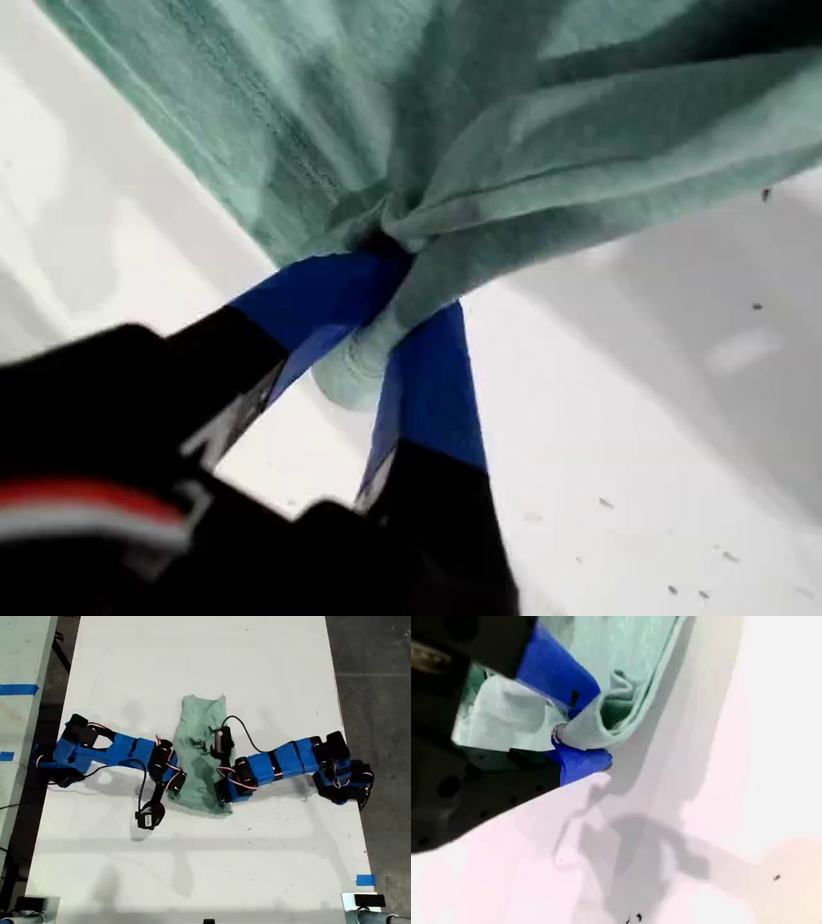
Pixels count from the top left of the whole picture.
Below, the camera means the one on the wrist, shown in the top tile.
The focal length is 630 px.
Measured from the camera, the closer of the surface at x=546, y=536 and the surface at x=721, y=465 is the surface at x=721, y=465.
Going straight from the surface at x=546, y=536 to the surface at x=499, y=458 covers 1.3 inches.
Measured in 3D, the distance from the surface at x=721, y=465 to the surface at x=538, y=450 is 1.9 inches.
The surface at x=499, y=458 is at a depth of 7.9 inches.
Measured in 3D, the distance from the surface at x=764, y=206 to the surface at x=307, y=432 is 7.6 inches.
